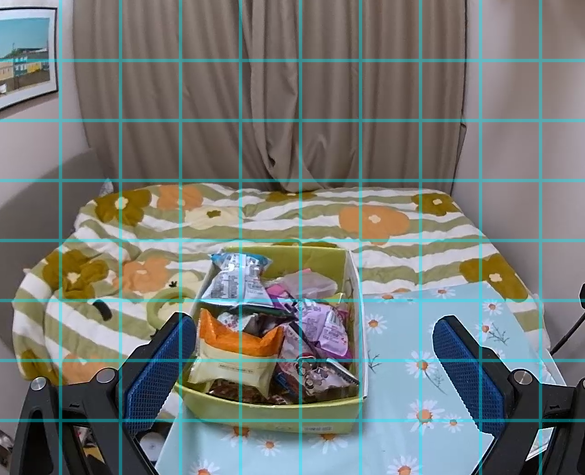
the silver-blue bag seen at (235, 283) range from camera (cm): 42.3
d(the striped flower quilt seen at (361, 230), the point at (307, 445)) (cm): 87.9
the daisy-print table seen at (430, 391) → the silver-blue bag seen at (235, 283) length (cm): 36.6
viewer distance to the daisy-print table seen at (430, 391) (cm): 37.7
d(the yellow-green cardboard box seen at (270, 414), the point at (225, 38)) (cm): 147.4
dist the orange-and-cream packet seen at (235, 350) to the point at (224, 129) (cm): 131.1
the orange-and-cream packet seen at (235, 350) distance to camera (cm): 32.1
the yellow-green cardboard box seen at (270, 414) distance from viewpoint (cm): 29.7
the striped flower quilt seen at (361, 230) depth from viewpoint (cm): 110.3
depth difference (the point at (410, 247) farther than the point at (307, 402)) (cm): 67.9
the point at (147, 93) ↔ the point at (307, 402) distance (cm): 155.3
